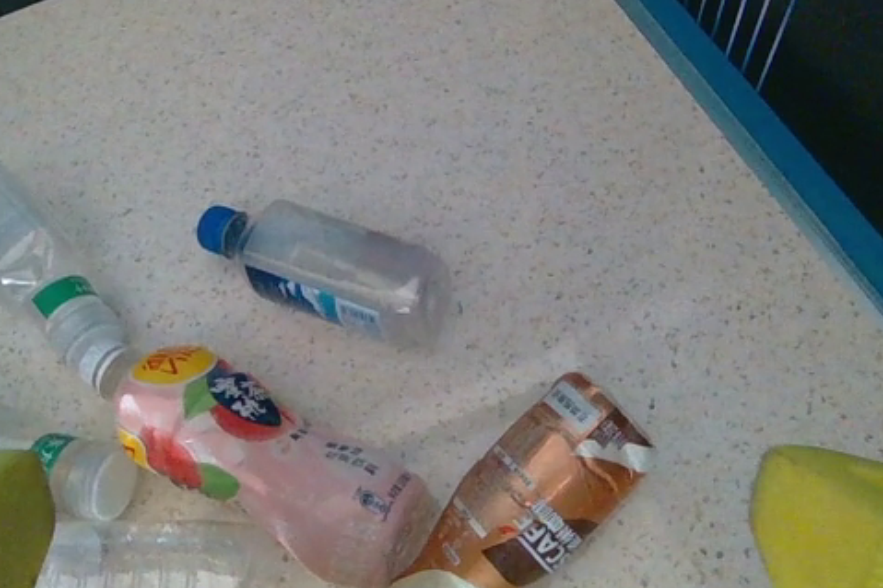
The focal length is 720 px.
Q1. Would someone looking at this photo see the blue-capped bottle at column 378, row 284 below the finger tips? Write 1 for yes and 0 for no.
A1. 0

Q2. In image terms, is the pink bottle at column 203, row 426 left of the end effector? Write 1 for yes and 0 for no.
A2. 1

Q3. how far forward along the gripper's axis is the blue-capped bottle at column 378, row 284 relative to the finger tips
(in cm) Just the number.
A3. 26.7

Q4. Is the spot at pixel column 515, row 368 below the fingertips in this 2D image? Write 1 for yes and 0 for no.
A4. 0

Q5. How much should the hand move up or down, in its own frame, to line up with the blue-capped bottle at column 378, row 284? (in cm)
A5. down by 13.4

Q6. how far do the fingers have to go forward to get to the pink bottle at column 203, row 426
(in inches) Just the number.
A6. 8.1

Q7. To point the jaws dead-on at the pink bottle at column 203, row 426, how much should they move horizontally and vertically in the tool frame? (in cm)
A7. left by 9.4 / down by 17.9

